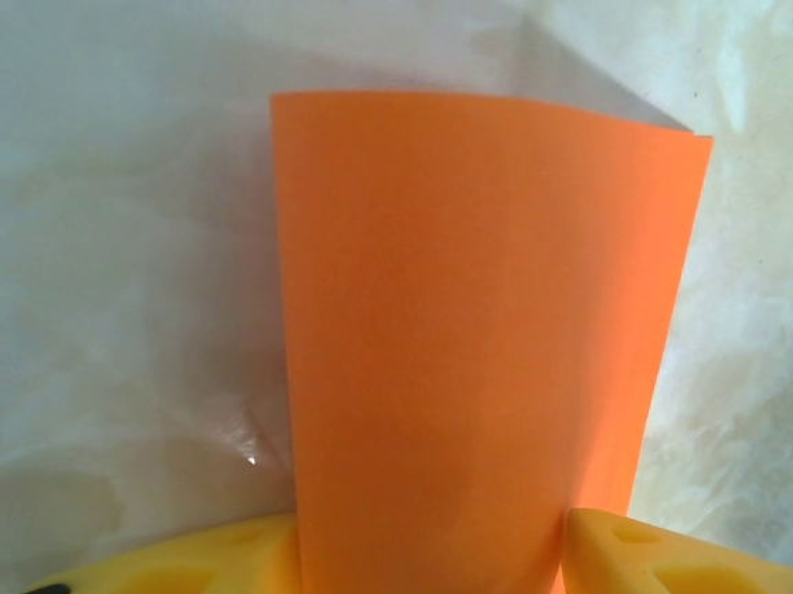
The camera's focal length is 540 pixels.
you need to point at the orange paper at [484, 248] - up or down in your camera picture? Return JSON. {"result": "up"}
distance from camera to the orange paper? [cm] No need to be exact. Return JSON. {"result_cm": 8}
